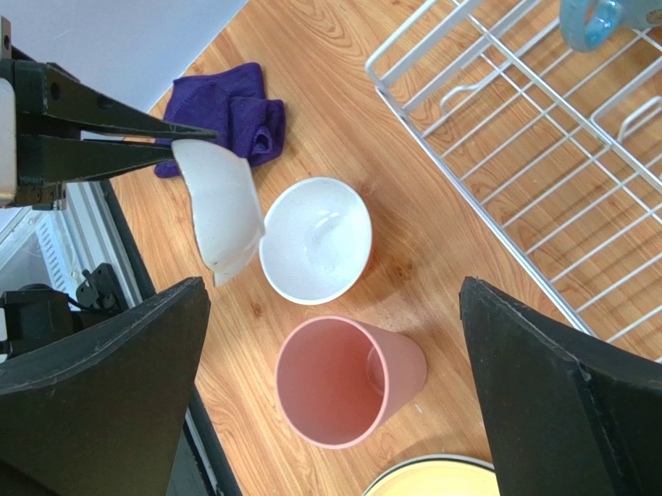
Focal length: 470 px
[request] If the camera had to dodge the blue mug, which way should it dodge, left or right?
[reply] Left
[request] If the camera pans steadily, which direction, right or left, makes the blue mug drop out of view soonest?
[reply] Left
